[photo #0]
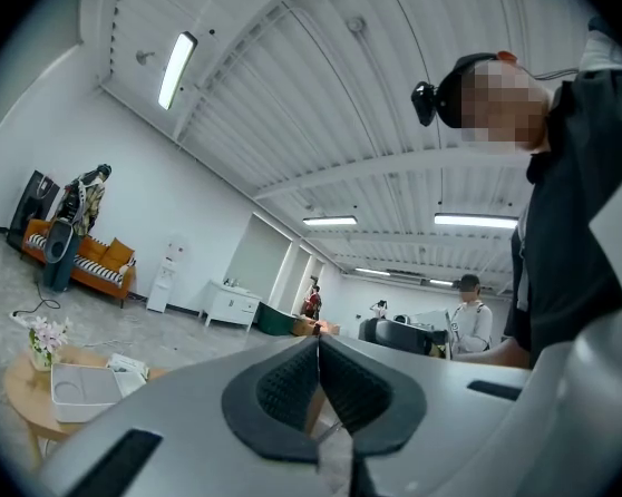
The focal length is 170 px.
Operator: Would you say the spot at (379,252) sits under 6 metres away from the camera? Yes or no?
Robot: Yes.
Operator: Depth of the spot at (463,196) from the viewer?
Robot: 1.81 metres.
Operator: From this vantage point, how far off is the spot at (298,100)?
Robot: 1.51 metres.
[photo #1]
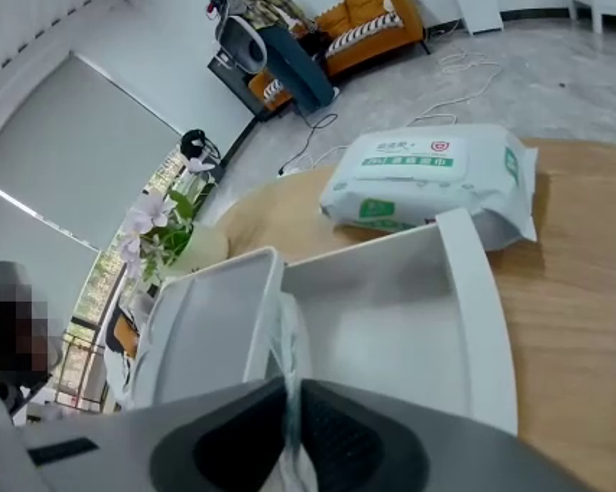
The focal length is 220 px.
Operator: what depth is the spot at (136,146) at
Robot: 2.16 metres.
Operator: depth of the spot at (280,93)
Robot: 2.14 metres.
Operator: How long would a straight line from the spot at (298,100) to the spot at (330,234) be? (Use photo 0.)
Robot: 3.29 metres.
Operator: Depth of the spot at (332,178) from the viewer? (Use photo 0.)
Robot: 2.28 metres.
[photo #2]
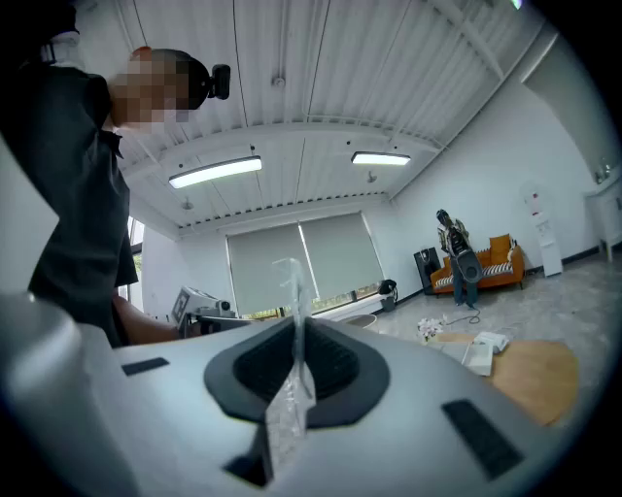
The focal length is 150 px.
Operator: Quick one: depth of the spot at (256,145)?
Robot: 1.70 metres.
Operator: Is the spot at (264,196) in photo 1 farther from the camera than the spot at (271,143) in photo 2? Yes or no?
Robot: No.
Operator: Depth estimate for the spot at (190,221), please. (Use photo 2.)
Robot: 2.80 metres.
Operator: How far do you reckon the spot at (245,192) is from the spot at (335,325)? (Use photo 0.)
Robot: 4.01 metres.
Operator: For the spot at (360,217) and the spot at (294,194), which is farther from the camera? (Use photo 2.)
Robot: The spot at (360,217).
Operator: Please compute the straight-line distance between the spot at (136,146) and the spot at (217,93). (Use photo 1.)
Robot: 1.38 metres.
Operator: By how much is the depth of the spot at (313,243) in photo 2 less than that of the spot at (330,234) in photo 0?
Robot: 1.00 metres.
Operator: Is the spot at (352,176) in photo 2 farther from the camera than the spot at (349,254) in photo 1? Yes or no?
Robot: Yes.
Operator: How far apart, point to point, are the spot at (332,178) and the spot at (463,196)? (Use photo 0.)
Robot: 1.89 metres.
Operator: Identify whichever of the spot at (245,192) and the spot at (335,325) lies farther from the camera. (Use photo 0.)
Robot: The spot at (335,325).
